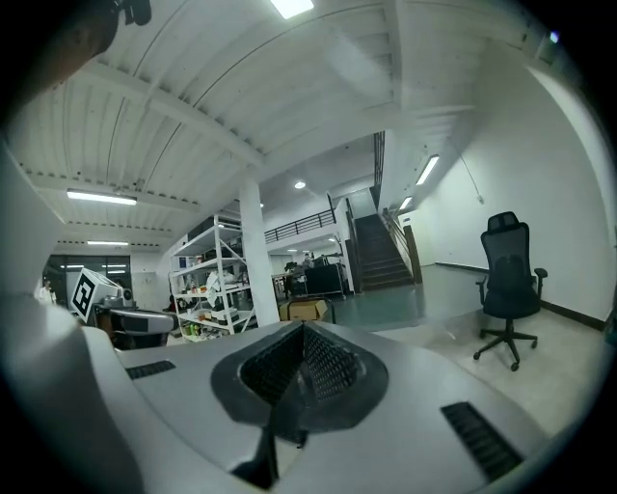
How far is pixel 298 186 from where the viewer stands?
24.213 feet

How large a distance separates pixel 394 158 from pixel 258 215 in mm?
2733

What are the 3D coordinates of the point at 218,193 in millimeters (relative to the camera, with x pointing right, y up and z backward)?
(-1673, 1104, -2492)

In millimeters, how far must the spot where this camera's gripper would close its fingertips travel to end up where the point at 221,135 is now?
2061

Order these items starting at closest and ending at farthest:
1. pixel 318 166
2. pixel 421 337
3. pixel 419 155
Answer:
1. pixel 421 337
2. pixel 419 155
3. pixel 318 166

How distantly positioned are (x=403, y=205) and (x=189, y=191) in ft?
19.70

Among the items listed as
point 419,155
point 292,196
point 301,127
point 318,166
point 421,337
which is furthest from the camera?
point 292,196

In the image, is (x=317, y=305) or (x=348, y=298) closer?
(x=317, y=305)

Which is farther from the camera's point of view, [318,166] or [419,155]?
[318,166]

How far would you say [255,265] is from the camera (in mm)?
2023

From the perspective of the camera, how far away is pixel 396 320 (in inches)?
60.35

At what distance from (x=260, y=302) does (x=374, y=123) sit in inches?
111.92

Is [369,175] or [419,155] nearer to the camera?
[419,155]

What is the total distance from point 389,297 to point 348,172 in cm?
647.7

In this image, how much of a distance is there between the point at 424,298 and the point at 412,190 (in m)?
3.82

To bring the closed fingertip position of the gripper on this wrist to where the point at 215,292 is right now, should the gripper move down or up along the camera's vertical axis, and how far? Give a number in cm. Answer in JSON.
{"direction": "down", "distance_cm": 48.9}

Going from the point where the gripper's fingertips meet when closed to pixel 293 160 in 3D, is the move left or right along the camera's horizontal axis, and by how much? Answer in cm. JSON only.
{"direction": "left", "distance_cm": 15.6}

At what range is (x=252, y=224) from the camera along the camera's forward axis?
2083 mm

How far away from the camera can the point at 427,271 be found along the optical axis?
11.281 ft

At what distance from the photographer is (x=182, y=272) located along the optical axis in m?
2.19

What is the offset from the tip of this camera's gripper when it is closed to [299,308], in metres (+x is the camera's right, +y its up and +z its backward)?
(-0.076, -0.805, -1.983)

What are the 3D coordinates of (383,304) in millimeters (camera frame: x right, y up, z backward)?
(1305, -899, -2194)

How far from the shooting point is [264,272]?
2095 millimetres

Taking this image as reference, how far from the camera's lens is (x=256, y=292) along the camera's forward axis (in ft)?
6.49

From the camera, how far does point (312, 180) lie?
731.8cm

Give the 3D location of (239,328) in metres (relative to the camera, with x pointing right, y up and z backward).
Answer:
(-0.984, -1.176, -1.953)

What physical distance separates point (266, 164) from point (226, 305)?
205.7 cm
